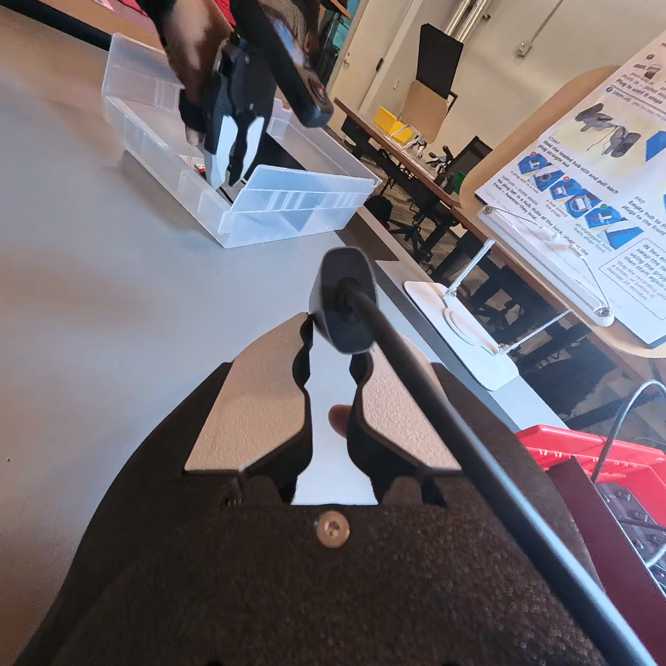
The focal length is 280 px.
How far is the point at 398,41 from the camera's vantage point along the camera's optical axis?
3.907m

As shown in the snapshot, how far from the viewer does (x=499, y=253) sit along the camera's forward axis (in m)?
1.412

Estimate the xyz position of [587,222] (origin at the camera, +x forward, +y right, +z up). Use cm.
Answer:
(34.9, 31.8, 13.8)

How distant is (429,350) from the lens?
0.396m

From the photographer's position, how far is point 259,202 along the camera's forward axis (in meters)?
0.285

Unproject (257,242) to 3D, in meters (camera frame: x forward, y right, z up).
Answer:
(0.345, -0.094, 0.112)

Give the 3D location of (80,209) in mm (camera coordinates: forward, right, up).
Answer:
(246, -222, 109)

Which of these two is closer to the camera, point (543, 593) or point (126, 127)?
point (543, 593)

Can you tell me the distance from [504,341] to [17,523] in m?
2.708

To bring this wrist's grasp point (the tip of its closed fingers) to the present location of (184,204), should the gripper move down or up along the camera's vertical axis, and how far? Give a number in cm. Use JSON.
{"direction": "up", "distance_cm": 13.0}

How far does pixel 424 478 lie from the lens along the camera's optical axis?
62mm

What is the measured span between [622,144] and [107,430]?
23.16 inches

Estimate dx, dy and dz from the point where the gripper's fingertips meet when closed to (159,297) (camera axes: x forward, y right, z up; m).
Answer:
(0.086, -0.142, 0.021)

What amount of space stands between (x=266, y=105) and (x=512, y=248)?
358 millimetres

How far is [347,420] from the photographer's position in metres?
0.136

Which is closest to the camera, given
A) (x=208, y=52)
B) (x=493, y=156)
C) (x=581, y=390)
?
(x=208, y=52)

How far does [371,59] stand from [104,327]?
5.981 metres

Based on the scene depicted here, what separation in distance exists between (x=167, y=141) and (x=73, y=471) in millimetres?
403

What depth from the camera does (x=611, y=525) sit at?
8.25 inches

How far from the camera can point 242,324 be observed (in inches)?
10.09

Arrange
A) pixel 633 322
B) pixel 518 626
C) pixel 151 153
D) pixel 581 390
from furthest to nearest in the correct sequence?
pixel 581 390 → pixel 633 322 → pixel 151 153 → pixel 518 626

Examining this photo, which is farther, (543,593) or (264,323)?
(264,323)

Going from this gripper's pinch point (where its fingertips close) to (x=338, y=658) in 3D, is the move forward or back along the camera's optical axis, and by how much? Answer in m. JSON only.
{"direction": "back", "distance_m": 0.107}

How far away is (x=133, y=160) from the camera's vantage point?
1.085ft

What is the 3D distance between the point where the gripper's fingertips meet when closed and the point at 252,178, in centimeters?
18.2

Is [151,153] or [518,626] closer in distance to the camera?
[518,626]

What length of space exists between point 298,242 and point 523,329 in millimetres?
2141
